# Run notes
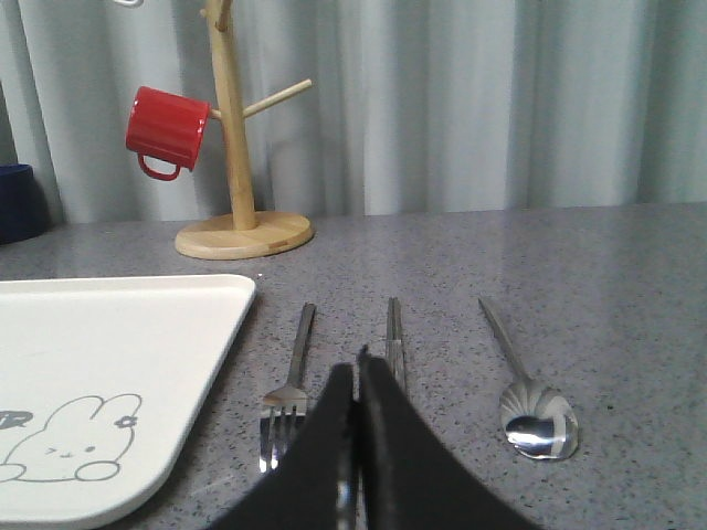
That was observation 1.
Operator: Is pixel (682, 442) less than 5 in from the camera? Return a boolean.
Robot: False
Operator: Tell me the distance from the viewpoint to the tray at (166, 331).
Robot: The tray at (166, 331) sits 15.6 in from the camera.
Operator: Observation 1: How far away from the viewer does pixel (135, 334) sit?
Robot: The depth of pixel (135, 334) is 15.6 in.
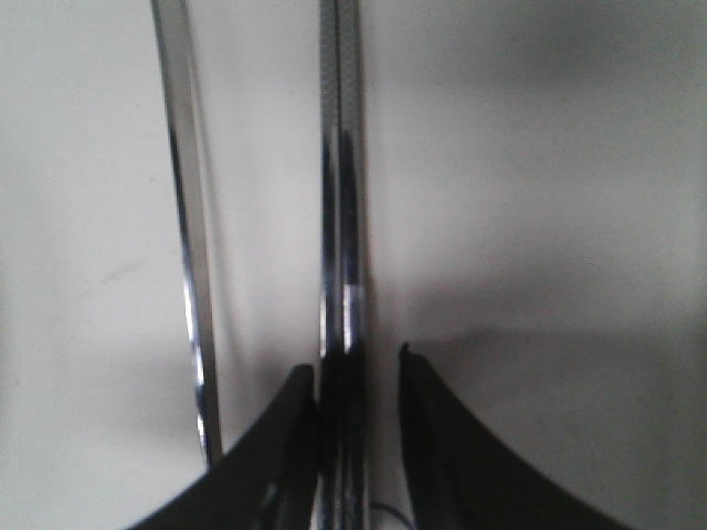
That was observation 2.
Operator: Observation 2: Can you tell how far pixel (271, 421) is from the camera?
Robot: The distance from the camera to pixel (271, 421) is 3.5 in.
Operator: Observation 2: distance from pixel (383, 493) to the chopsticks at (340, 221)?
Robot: The distance separating pixel (383, 493) and the chopsticks at (340, 221) is roughly 2.5 in.
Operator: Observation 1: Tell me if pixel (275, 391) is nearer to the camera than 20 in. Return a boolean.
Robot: True
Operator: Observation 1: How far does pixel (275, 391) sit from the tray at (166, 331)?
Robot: The straight-line distance between the tray at (166, 331) and pixel (275, 391) is 5.4 in.
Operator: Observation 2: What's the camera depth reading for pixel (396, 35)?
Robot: In camera coordinates, pixel (396, 35) has a depth of 4.9 in.
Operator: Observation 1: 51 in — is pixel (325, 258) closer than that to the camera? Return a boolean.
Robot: True
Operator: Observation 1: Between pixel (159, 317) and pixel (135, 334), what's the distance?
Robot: The distance separating pixel (159, 317) and pixel (135, 334) is roughly 1.1 in.
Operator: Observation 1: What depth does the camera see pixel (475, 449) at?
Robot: Pixel (475, 449) appears at a camera distance of 10.5 in.
